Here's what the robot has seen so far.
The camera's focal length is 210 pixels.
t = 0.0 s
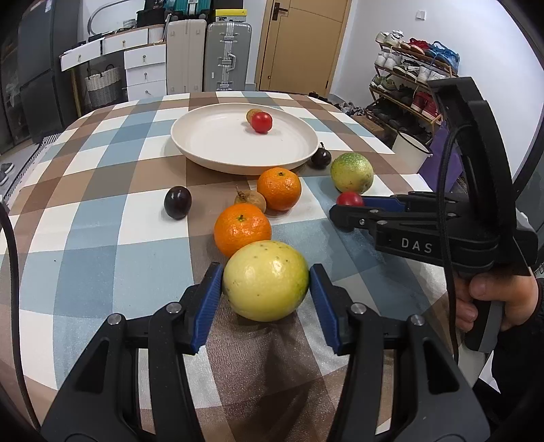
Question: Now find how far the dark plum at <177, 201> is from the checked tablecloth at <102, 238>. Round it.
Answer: roughly 0.09 metres

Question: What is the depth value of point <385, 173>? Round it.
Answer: roughly 0.34 metres

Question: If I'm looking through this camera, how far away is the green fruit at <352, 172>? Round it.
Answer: roughly 0.23 metres

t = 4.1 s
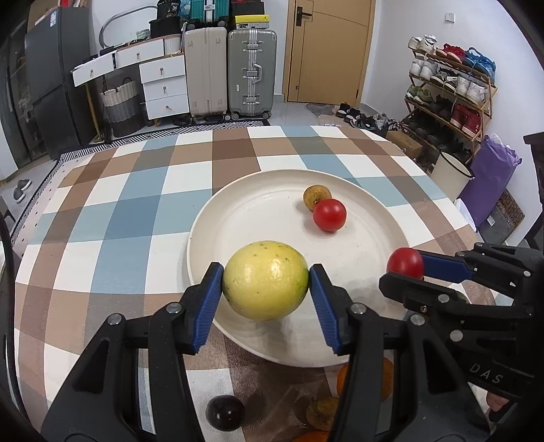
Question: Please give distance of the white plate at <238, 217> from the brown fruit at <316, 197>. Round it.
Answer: roughly 0.09 metres

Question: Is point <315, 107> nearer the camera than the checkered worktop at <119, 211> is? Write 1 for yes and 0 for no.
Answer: 0

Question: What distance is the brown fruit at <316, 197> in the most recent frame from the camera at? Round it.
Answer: roughly 0.23 metres

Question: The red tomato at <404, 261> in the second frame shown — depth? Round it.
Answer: roughly 0.13 metres

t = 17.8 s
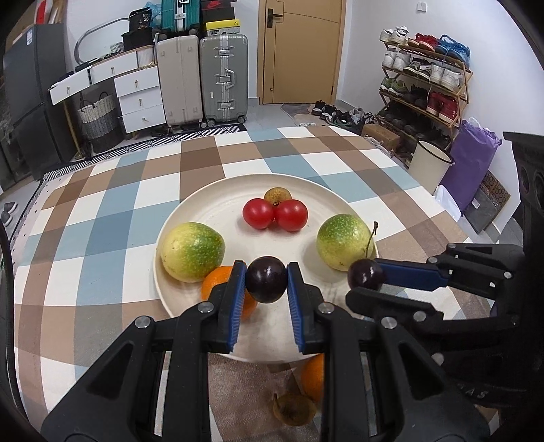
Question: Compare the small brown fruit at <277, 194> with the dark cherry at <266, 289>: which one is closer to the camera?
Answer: the dark cherry

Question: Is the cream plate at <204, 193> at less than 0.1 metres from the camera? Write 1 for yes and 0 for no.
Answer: 0

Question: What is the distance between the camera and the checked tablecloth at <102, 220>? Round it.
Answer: roughly 0.25 metres

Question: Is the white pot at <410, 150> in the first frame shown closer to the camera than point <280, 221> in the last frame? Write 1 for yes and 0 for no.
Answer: 0

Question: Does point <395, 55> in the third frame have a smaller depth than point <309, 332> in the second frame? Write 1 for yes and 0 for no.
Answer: 0

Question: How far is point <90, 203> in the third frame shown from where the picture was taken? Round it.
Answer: roughly 0.27 metres

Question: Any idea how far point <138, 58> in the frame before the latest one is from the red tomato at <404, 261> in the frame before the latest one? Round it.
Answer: roughly 2.00 metres

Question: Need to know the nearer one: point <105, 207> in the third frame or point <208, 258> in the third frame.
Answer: point <208, 258> in the third frame

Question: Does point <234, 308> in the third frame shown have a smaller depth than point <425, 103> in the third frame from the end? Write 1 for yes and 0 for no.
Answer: 1

